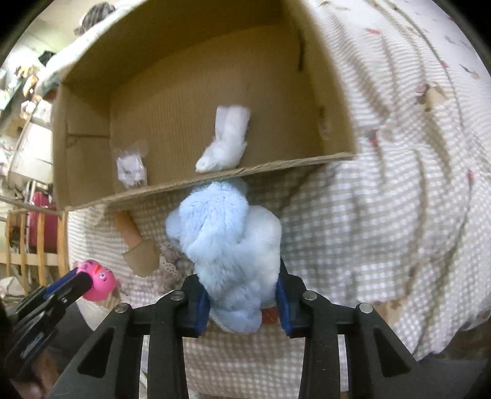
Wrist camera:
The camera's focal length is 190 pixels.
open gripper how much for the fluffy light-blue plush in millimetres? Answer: Somewhere near 49mm.
